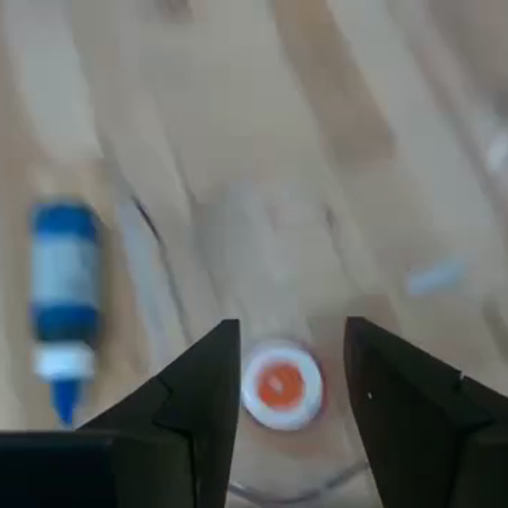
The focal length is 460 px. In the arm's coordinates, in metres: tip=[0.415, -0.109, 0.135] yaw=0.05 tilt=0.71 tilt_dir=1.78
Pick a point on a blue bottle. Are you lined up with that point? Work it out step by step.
Blue bottle: at (67, 288)
Where the gripper would land, going straight down: (311, 385)
Error right in the image ≈ -0.123 m
Error up in the image ≈ 0.046 m
Image right, in the arm's axes = (cos(yaw), sin(yaw)) = (cos(0.05), sin(0.05)) = (0.999, 0.050)
Image up, in the arm's axes = (-sin(yaw), cos(yaw)) = (-0.050, 0.999)
Move = error right * image right + error up * image up = -0.123 * (0.999, 0.050) + 0.046 * (-0.050, 0.999) = (-0.125, 0.040) m
Goal = tip + move = (0.415, -0.109) + (-0.125, 0.040) = (0.290, -0.069) m
Distance to move = sqrt((-0.125)^2 + 0.040^2) = 0.131 m
Lined up (within 0.02 m)? 0.131 >= 0.02, so no
